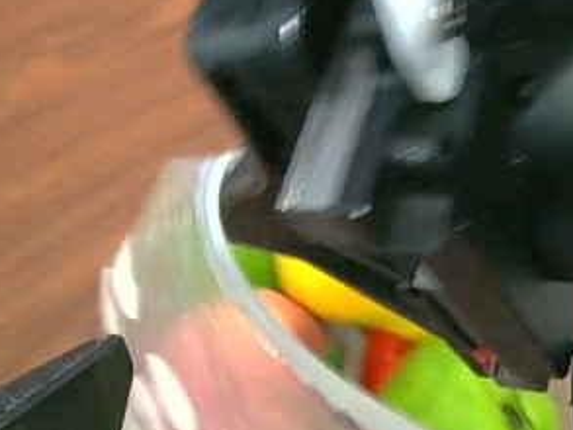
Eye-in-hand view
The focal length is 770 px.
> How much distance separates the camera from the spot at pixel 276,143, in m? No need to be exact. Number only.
0.11
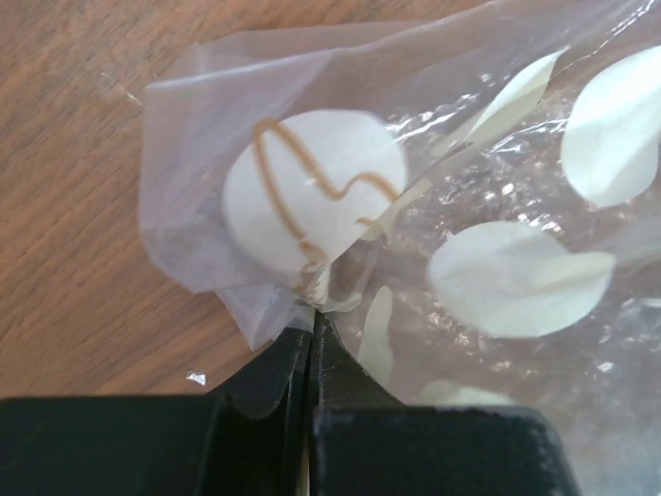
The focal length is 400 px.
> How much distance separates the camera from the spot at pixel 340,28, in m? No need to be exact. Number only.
0.10
